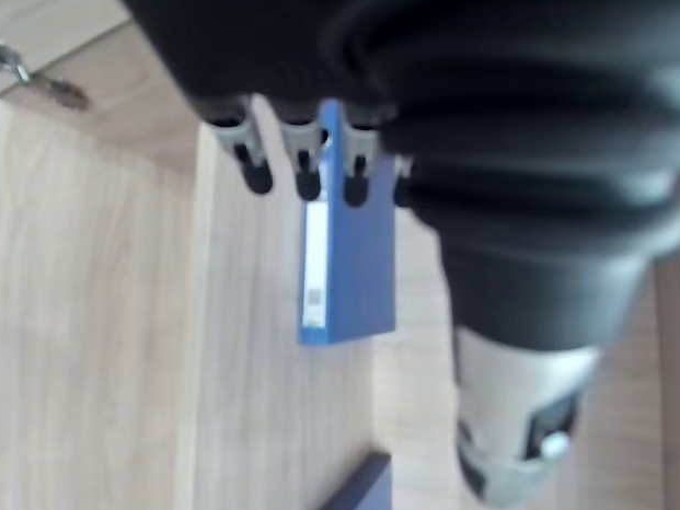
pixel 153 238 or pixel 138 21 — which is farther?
pixel 153 238

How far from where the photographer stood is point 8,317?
42.7cm

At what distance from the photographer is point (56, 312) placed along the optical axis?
474 millimetres

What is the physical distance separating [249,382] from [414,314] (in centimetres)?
30.2

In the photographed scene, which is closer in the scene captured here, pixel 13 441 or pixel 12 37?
pixel 12 37

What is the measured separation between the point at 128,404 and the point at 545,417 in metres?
0.656

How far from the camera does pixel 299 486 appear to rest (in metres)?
0.320

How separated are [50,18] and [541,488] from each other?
73.7cm

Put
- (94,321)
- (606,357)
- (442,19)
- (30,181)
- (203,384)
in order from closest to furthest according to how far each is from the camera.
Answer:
1. (442,19)
2. (203,384)
3. (606,357)
4. (30,181)
5. (94,321)

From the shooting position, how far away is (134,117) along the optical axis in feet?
1.519

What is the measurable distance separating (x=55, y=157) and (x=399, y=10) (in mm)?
604

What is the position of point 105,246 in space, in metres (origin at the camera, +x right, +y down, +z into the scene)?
(-0.368, -0.013, 0.535)

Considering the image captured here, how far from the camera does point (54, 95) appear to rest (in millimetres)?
409

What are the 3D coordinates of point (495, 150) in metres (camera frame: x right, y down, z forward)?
(0.021, -0.014, 0.045)

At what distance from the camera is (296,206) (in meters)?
0.334

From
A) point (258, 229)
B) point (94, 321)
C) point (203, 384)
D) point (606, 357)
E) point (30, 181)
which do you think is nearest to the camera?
point (203, 384)

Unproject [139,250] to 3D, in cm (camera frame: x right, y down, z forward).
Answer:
(-34.5, -0.8, 58.3)

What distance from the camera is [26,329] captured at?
44.4 cm

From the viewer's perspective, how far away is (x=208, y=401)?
0.227m

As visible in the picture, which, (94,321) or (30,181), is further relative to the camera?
(94,321)

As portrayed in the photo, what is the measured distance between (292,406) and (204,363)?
0.123 meters

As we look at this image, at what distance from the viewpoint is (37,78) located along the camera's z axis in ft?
1.257

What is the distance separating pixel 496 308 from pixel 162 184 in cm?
68.4
